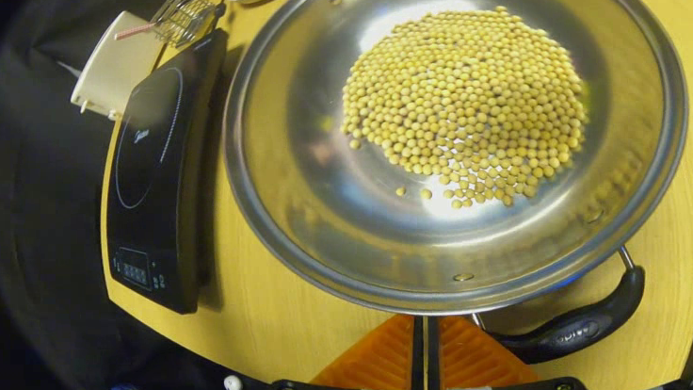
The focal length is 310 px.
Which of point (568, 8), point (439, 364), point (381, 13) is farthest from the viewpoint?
point (381, 13)

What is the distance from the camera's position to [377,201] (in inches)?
7.32

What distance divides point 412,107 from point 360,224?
9.1 cm

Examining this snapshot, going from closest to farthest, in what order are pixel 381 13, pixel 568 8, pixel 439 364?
pixel 439 364, pixel 568 8, pixel 381 13

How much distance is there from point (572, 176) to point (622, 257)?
0.209ft

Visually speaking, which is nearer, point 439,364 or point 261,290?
point 439,364

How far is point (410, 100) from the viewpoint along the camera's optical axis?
18.6 cm

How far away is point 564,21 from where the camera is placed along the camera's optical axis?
13.1cm

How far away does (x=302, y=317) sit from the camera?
22.4 centimetres

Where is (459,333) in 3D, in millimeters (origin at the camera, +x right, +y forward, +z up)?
(43, 106, -66)

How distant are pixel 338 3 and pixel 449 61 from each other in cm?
10.8

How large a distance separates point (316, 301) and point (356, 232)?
0.289ft

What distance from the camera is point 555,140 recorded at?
0.464 ft

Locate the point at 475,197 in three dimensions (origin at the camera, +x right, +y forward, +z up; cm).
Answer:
(7.4, 16.1, -0.2)

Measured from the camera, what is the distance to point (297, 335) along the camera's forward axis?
22.5 centimetres

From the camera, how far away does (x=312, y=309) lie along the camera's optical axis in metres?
0.221

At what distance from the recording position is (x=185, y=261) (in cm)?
24.3

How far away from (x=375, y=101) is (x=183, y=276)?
0.769 ft

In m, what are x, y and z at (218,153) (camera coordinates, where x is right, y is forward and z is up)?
(-0.140, 0.303, 0.048)

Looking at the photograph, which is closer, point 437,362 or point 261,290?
point 437,362

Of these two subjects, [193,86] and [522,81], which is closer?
[522,81]

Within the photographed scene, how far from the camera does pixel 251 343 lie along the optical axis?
24.8cm

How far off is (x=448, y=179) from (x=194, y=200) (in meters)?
0.231
